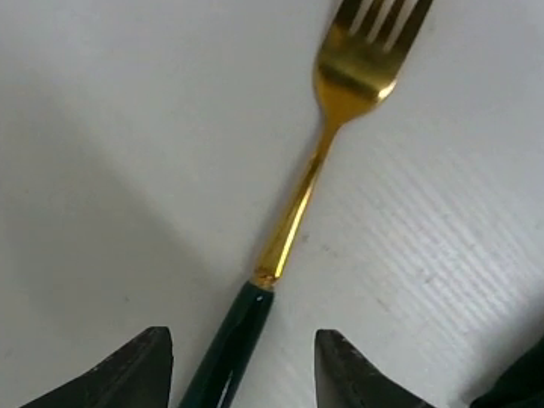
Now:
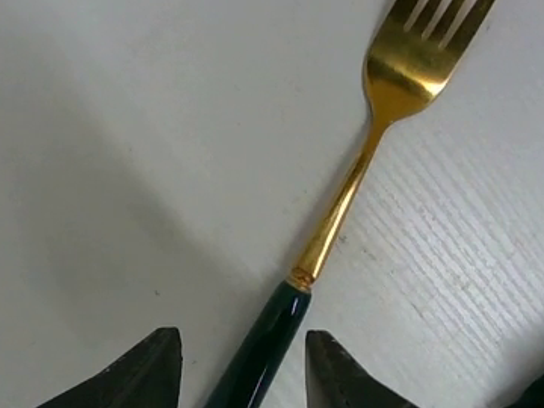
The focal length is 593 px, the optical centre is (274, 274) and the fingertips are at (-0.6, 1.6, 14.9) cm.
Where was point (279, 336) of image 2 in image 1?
[244, 336]
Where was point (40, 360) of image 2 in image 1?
[21, 365]
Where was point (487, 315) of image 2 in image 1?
[453, 306]
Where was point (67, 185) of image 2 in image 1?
[44, 194]
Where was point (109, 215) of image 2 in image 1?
[84, 221]
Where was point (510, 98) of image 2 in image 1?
[458, 94]
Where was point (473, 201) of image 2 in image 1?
[431, 196]
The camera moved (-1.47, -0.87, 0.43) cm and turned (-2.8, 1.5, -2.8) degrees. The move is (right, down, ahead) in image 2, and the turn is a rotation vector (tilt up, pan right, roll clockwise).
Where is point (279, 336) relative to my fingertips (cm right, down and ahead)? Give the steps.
Same point in image 1: (244, 336)
Lens distortion: small
Without the rotation = (244, 336) rotated by (2.8, -1.5, 2.8) degrees = (226, 305)
Shift in x = 226 - 279 = -53 px
Pixels from centre = 226 - 274 = -48 px
Depth = (focal length * move right - pixels from centre * move ahead) / shift = (593 * (-1.47) - (-48) * 0.43) / (-53) = (-871.71 - (-20.64)) / (-53) = -851.07 / (-53) = 16.1 cm
Right of the camera = (x - centre x) * depth / focal length = (279 - 274) * 16.1 / 593 = 0.1 cm
Down from the camera = (y - centre y) * depth / focal length = (336 - 274) * 16.1 / 593 = 1.7 cm
From the fingertips = (right, down, depth) - fingertips = (0.1, 1.7, 16.1) - (-0.6, 1.6, 14.9) = (0.7, 0.1, 1.2) cm
If I closed now, would that point be between the fingertips? maybe
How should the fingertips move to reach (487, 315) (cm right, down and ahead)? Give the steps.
Same point in image 1: (453, 306)
Lens distortion: small
Without the rotation = (453, 306) rotated by (2.8, -1.5, 2.8) degrees = (435, 285)
Shift in x = 435 - 487 = -52 px
Pixels from centre = 435 - 274 = 161 px
Depth = (focal length * move right - pixels from centre * move ahead) / shift = (593 * (-1.47) - 161 * 0.43) / (-52) = (-871.71 - 69.23) / (-52) = -940.94 / (-52) = 18.1 cm
Right of the camera = (x - centre x) * depth / focal length = (487 - 274) * 18.1 / 593 = 6.5 cm
Down from the camera = (y - centre y) * depth / focal length = (315 - 274) * 18.1 / 593 = 1.3 cm
From the fingertips = (right, down, depth) - fingertips = (6.5, 1.3, 18.1) - (-0.6, 1.6, 14.9) = (7.1, -0.3, 3.2) cm
If I closed now, would that point be between the fingertips? no
